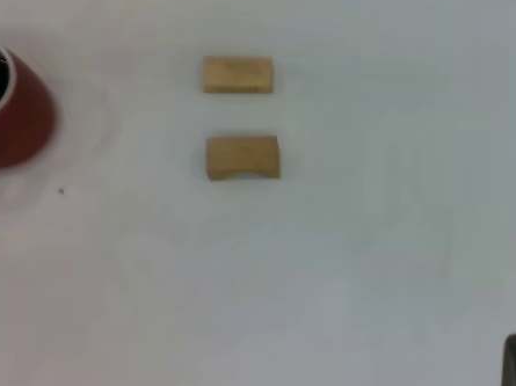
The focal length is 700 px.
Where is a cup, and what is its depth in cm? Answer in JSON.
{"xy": [14, 116], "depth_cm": 55.4}
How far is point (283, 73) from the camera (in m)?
0.654
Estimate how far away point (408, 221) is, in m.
0.619
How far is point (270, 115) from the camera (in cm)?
64.0
